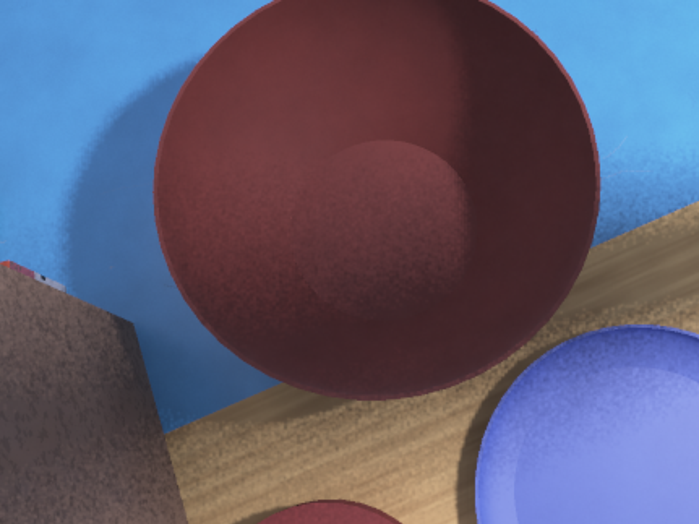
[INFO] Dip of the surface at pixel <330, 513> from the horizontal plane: 0°
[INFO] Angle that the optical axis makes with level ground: 75°
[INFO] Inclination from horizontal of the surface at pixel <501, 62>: 68°
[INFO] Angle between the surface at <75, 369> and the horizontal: 90°
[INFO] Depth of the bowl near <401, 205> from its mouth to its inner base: 0.073 m
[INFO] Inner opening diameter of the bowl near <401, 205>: 0.171 m
